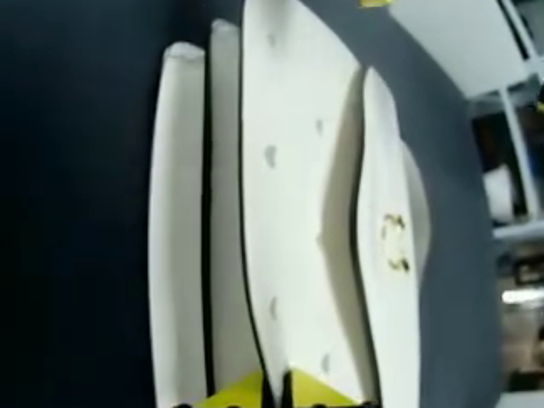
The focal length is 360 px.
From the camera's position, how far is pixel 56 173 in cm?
11.6

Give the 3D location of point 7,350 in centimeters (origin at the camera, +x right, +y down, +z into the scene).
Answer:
(-9.0, 4.7, 8.9)

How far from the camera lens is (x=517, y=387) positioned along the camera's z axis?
9.509 feet

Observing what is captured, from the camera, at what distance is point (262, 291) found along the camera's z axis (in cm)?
10.0

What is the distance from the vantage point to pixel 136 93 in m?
0.147

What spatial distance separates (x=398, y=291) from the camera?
0.501 ft

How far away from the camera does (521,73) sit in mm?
502

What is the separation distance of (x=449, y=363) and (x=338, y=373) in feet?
0.922

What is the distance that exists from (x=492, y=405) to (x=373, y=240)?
549 mm

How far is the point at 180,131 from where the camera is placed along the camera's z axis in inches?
5.82

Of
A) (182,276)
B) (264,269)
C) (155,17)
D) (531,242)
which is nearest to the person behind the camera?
(264,269)

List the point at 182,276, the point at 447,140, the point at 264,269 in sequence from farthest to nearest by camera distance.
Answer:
the point at 447,140 > the point at 182,276 > the point at 264,269

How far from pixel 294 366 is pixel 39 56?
0.155m

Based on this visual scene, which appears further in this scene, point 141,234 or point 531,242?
point 531,242

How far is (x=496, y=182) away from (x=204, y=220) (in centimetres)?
250.3

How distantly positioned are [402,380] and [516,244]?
2.500 m

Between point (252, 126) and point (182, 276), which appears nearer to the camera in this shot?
point (252, 126)

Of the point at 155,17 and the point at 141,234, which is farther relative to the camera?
the point at 155,17

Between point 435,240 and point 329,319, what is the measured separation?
26.3 centimetres

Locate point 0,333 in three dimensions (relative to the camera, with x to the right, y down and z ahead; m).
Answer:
(-0.092, 0.041, 0.089)

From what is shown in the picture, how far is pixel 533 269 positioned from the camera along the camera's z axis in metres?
1.929

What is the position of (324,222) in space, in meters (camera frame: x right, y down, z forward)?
(0.019, 0.007, 0.129)

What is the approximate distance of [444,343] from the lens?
1.034 ft
